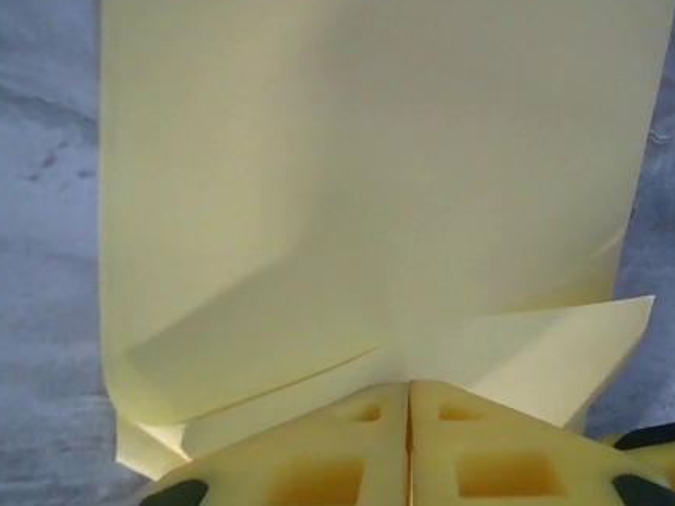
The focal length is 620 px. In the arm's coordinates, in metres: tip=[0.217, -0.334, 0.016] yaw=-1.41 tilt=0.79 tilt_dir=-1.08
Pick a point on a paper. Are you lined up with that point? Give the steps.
Paper: at (388, 86)
Going straight down, the gripper lands at: (395, 409)
Offset right in the image ≈ -0.001 m
Offset up in the image ≈ 0.049 m
Image right, in the arm's axes = (cos(yaw), sin(yaw)) = (cos(-1.41), sin(-1.41)) = (0.160, -0.987)
Image up, in the arm's axes = (-sin(yaw), cos(yaw)) = (0.987, 0.160)
Move = offset right · image right + offset up · image up = -0.001 · (0.160, -0.987) + 0.049 · (0.987, 0.160) = (0.048, 0.009) m
Target = tip + move = (0.217, -0.334) + (0.048, 0.009) = (0.265, -0.325) m
Length of the move = √(0.048² + 0.009²) = 0.049 m
Lined up (within 0.02 m)? 0.049 ≥ 0.02, so no
